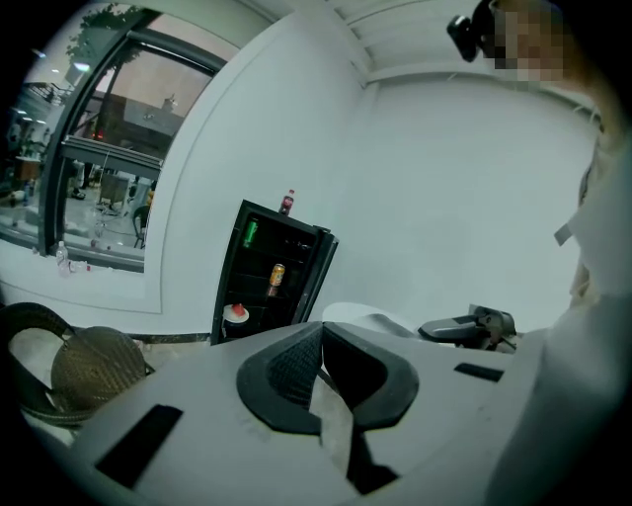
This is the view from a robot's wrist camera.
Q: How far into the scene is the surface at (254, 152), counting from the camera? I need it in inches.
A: 27.1 inches
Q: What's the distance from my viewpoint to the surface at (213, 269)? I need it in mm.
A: 757 millimeters
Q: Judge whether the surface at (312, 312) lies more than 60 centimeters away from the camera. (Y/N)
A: Y
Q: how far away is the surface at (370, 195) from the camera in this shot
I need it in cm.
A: 93.2 centimeters
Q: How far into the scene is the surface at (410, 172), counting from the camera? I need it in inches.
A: 30.9 inches
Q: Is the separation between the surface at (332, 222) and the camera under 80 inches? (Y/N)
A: Y
